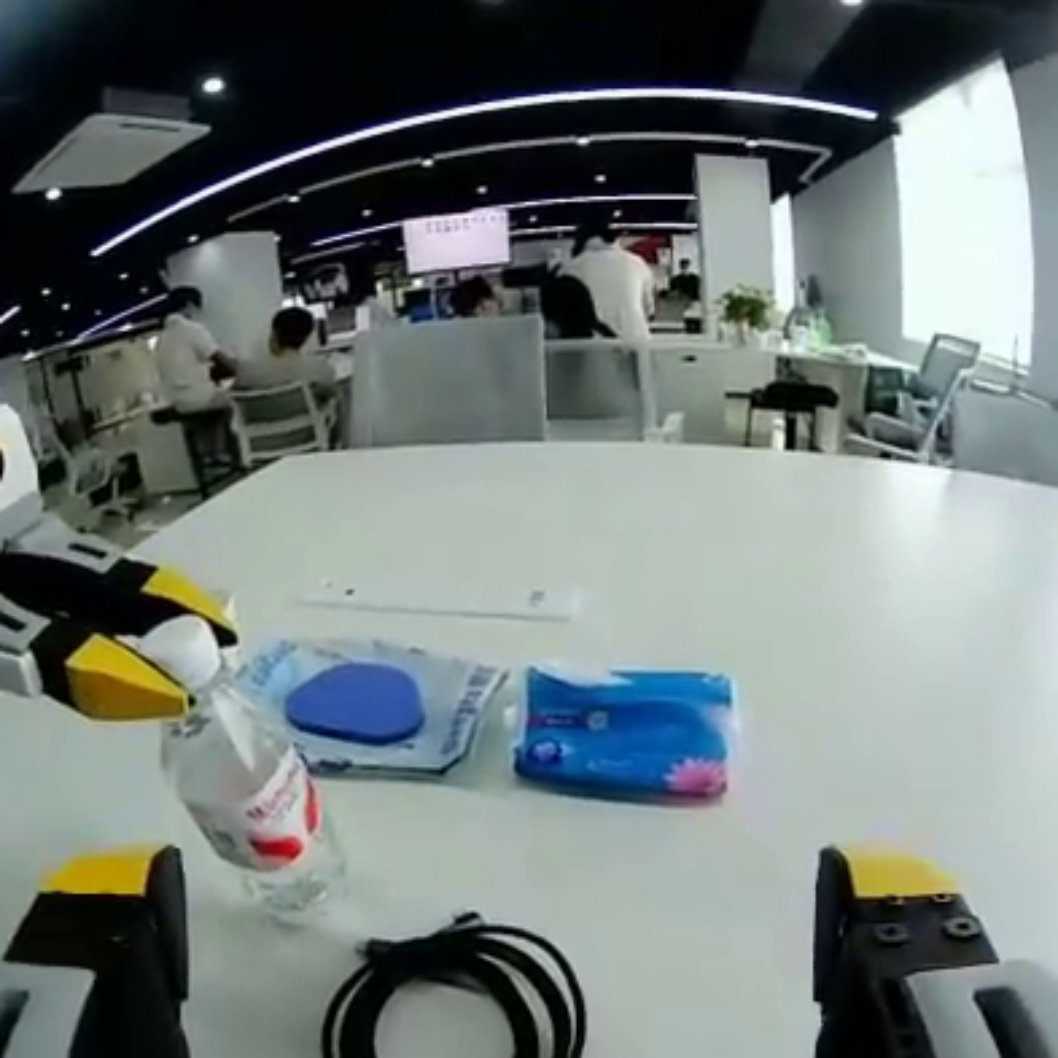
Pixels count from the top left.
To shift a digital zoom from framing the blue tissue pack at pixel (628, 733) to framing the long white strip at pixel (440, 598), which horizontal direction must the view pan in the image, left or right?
left
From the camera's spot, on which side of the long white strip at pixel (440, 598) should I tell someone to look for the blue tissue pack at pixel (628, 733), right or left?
right
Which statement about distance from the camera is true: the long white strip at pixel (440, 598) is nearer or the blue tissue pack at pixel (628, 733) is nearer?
the blue tissue pack is nearer
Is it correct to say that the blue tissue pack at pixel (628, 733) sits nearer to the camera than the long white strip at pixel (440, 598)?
yes
